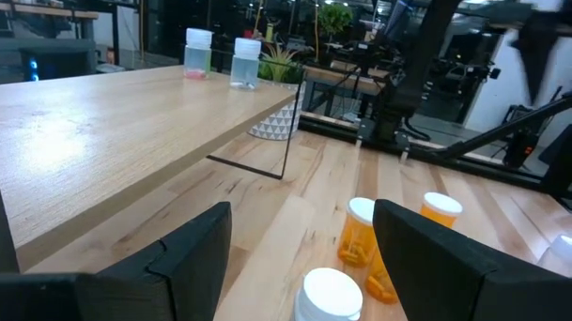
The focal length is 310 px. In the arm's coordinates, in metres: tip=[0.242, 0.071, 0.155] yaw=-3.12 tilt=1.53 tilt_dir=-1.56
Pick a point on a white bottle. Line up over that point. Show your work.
White bottle: pixel (329, 300)
Where the gripper would land: (289, 267)
Gap right in the image ≈ 0.038 m
Gap up in the image ≈ 0.045 m, ignoring height (the point only appears below the landing spot because of the viewpoint)
Image right, in the arm's axes = (cos(yaw), sin(yaw)) = (cos(-3.12), sin(-3.12)) = (-1.000, -0.022)
Image up, in the arm's axes = (-sin(yaw), cos(yaw)) = (0.022, -1.000)
Move = gap right × image right + gap up × image up = 0.038 × (-1.000, -0.022) + 0.045 × (0.022, -1.000) = (-0.037, -0.046) m
Goal = tip + move = (0.242, 0.071) + (-0.037, -0.046) = (0.205, 0.025) m
Distance to move = √((-0.037)² + (-0.046)²) = 0.059 m
Lined up to begin with (within 0.02 m)? 0.059 ≥ 0.02, so no
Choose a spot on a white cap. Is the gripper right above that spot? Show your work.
White cap: pixel (439, 202)
Where the gripper would land: (289, 267)
Gap right in the image ≈ 0.214 m
Gap up in the image ≈ 0.234 m
Image right, in the arm's axes = (cos(yaw), sin(yaw)) = (cos(-3.12), sin(-3.12)) = (-1.000, -0.022)
Image up, in the arm's axes = (-sin(yaw), cos(yaw)) = (0.022, -1.000)
Move = gap right × image right + gap up × image up = 0.214 × (-1.000, -0.022) + 0.234 × (0.022, -1.000) = (-0.209, -0.239) m
Goal = tip + move = (0.242, 0.071) + (-0.209, -0.239) = (0.033, -0.168) m
Distance to move = √((-0.209)² + (-0.239)²) = 0.317 m
Lined up (within 0.02 m)? 0.317 ≥ 0.02, so no
